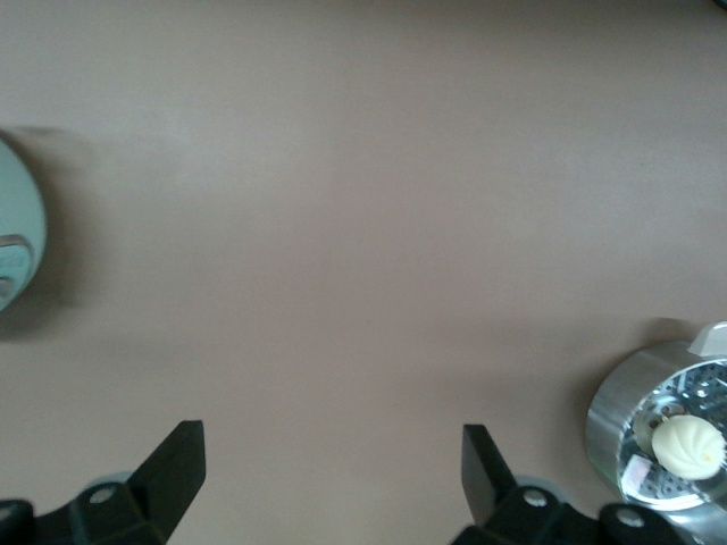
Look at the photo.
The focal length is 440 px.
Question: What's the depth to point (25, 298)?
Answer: 554 mm

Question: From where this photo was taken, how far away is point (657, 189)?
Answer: 542 mm

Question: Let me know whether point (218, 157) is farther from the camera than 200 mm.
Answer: Yes

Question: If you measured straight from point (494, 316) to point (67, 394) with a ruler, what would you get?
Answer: 565 mm

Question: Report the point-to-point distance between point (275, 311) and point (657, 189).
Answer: 501 mm

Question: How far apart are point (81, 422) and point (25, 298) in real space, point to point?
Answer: 177 mm

